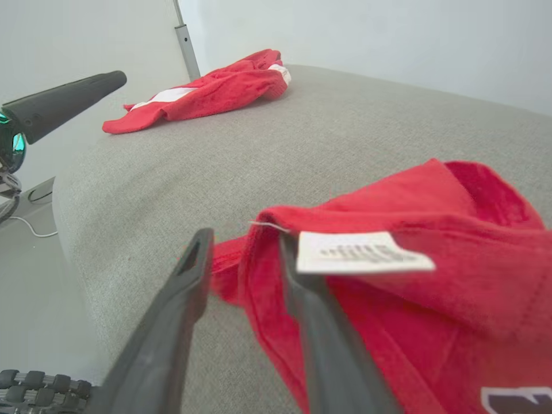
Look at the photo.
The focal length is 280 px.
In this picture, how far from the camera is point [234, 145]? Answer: Its depth is about 31.3 centimeters.
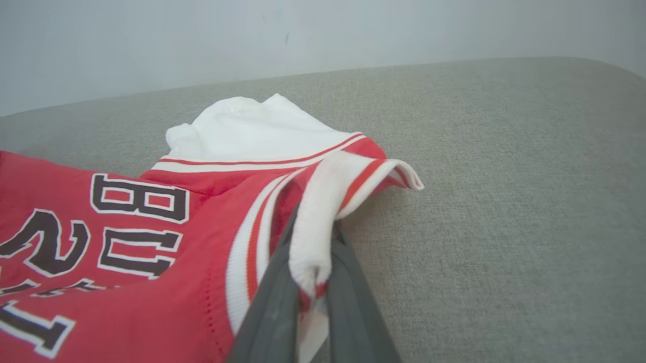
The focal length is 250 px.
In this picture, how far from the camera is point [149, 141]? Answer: Its depth is about 22.2 centimeters.
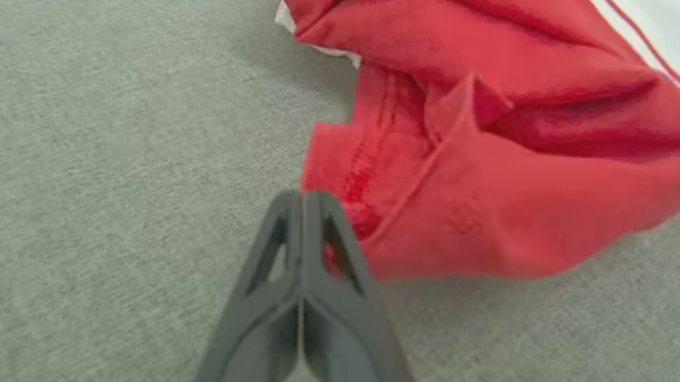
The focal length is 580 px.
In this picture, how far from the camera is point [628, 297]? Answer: Its depth is about 18.9 centimeters.
